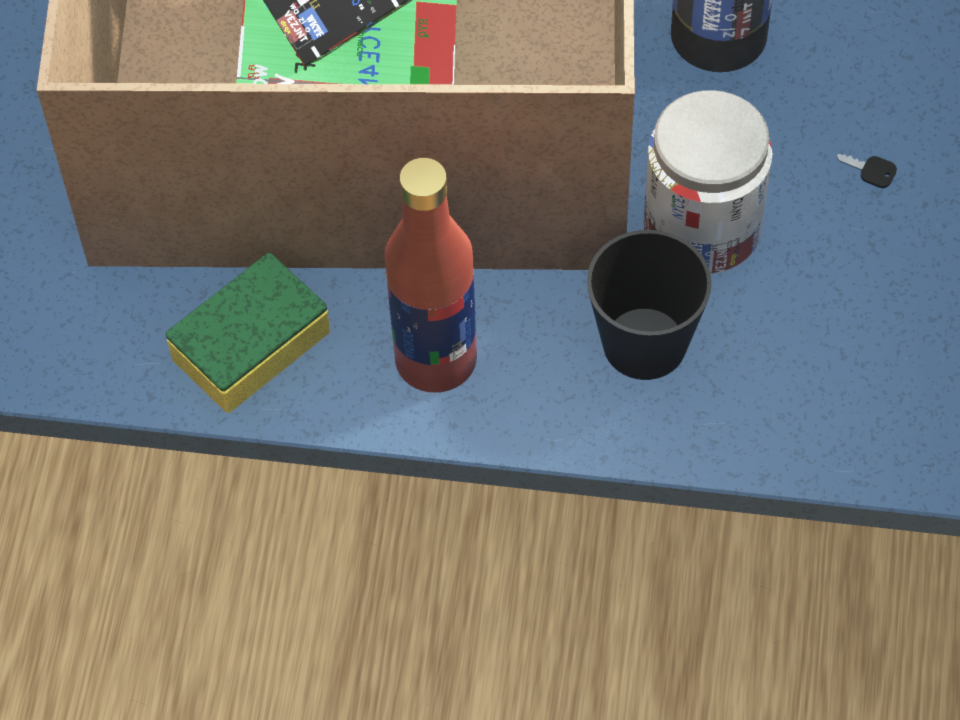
the key at (872, 169) depth: 188 cm
the sponge at (248, 332) z distance from camera: 178 cm
camera-nearest of the spot at pixel (203, 68) and the spot at pixel (780, 586): The spot at pixel (203, 68)
shallower of the spot at pixel (423, 481) and the cup at (647, 299): The cup at (647, 299)
the sponge at (248, 332) ↔ the key at (872, 169) distance: 49 cm
distance camera to the spot at pixel (533, 304): 183 cm
camera depth of the jar at (709, 176): 174 cm
